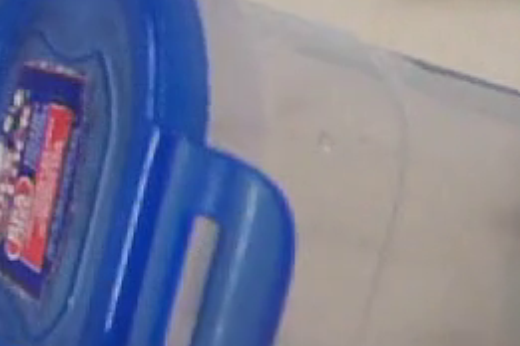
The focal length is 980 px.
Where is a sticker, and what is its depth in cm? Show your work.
Location: (34, 150)
Endpoints: (10, 280), (53, 66)
Size in the image = sqrt((53 - 10)^2 + (280 - 66)^2) = 218 px
Real size: about 3.5 cm
Depth = focal length * real size / size in the image = 980 * 3.5 / 218 = 15.7 cm
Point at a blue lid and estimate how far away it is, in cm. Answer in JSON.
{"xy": [84, 175], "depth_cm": 13.7}
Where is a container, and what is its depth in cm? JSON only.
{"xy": [190, 166], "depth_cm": 12.2}
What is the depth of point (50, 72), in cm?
15.3
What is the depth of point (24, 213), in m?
0.155
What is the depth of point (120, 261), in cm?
12.3
